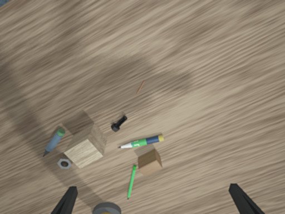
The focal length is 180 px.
What's the camera depth reading for the nut at x=64, y=163?
=> I'd say 467 mm.
For my depth test, please say which of the pencil at x=131, y=181 and the block at x=87, y=146 is the farther object.
=> the pencil
what is distance of the marker at x=143, y=141 to the camera
=> It's 437 mm away.
Checking: how far is the bolt at x=118, y=124 from my camera right now?
=> The bolt at x=118, y=124 sits about 414 mm away.
Compute the depth of pixel x=124, y=55 in camera coordinates.
=> Around 363 mm.
How much more distant than pixel x=131, y=56 is pixel x=172, y=134?
=> 83 mm.
How far is pixel x=155, y=145 from where the picture was taken?
=> Close to 460 mm.
Depth of pixel x=189, y=175 from the viewer?
=> 508 mm, roughly.
